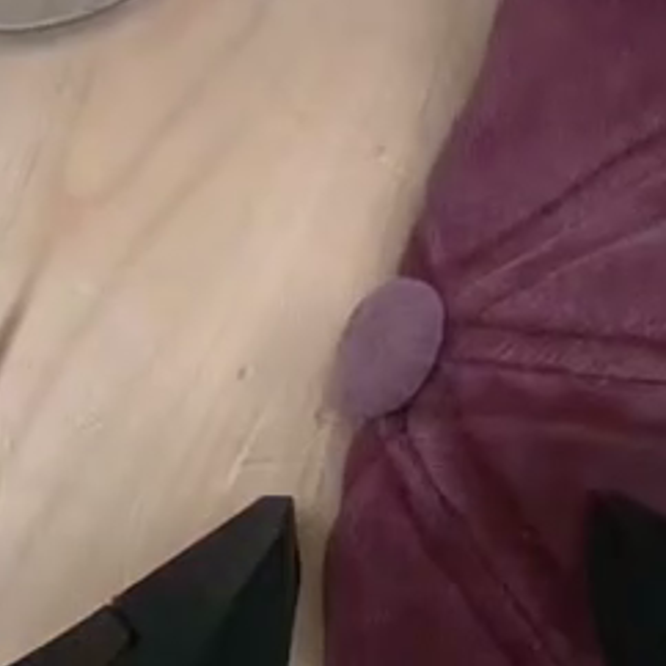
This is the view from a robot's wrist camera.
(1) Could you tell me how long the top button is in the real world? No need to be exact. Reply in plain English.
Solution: A ruler laid along the top button would read about 20 mm.
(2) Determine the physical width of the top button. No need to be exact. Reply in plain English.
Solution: The top button measures 11 mm across.
